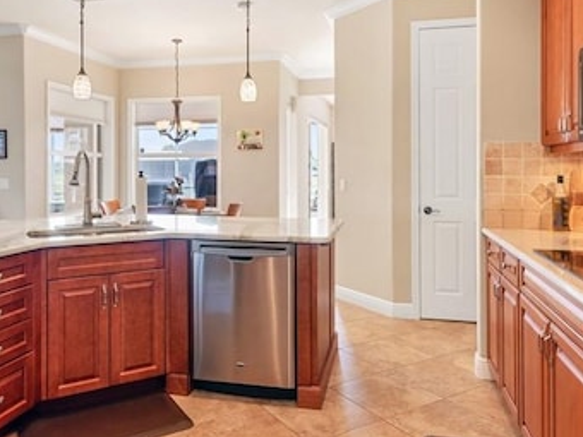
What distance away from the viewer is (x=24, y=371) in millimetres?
2581

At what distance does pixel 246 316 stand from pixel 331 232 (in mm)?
658

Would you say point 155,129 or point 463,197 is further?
point 155,129

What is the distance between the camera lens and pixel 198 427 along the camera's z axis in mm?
2663

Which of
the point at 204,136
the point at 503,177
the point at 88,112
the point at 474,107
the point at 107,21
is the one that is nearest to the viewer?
the point at 503,177

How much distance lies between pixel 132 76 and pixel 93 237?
17.1 ft

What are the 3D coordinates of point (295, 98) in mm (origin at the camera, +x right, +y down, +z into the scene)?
(54, -1821, 7879)

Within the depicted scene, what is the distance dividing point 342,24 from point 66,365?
3.84 m

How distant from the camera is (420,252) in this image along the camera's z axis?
448cm

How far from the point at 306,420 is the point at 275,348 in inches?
15.1

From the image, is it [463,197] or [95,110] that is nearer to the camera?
[463,197]

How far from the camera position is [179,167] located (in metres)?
8.10

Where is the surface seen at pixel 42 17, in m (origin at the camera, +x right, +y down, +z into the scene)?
(-2.56, -2.06, 5.19)

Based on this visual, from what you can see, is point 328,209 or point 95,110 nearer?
point 95,110

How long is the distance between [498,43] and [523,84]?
29cm

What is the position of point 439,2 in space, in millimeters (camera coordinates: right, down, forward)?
(1218, -1790, 4305)

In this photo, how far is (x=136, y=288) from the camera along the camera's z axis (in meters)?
2.90

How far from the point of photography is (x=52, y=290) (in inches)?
105

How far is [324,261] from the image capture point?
306 centimetres

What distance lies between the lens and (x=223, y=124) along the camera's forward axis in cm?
713

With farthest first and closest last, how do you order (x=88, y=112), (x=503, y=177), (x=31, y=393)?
(x=88, y=112), (x=503, y=177), (x=31, y=393)

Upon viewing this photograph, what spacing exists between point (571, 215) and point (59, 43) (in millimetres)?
5601

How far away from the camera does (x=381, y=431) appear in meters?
2.65
